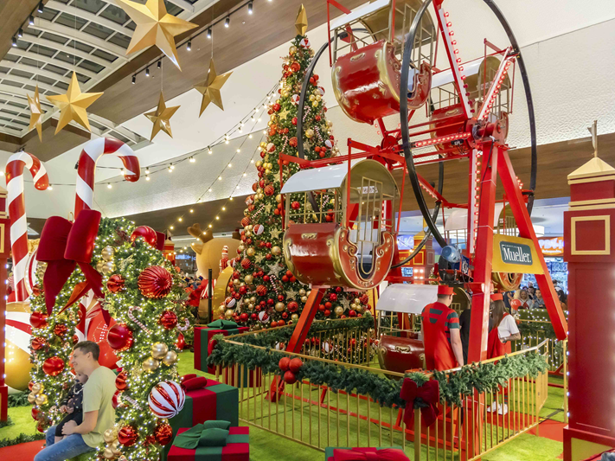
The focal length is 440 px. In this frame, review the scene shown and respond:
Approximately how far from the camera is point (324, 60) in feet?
32.0

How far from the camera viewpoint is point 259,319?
6.96 meters

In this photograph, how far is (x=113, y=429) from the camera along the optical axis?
2975 mm

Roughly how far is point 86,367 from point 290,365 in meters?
1.89

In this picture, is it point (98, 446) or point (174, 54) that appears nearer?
point (98, 446)

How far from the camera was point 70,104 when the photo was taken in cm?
718

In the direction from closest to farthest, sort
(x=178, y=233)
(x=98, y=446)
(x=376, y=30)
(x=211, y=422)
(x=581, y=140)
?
(x=98, y=446)
(x=211, y=422)
(x=376, y=30)
(x=581, y=140)
(x=178, y=233)

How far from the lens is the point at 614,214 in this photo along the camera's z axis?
149 inches

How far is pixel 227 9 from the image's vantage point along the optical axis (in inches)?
332

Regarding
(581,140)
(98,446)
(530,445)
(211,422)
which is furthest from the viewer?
(581,140)

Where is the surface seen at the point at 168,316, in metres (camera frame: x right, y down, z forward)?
(-1.01, 0.63, 3.14)

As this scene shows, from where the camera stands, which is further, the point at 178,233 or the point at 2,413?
the point at 178,233

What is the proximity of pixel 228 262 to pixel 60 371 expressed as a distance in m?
6.90

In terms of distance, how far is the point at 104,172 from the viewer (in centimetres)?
1893

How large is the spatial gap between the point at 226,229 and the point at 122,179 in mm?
5975

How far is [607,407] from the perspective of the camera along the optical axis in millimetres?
3717

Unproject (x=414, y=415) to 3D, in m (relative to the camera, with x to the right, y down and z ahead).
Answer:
(0.84, 1.45, 3.45)

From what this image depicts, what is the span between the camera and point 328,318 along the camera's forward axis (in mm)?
7229

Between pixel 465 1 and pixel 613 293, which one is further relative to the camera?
pixel 465 1

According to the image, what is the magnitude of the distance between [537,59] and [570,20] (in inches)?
27.4

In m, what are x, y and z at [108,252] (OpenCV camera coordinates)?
(-1.43, 0.16, 3.09)

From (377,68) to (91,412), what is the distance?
3.74m

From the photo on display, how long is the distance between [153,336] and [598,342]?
145 inches
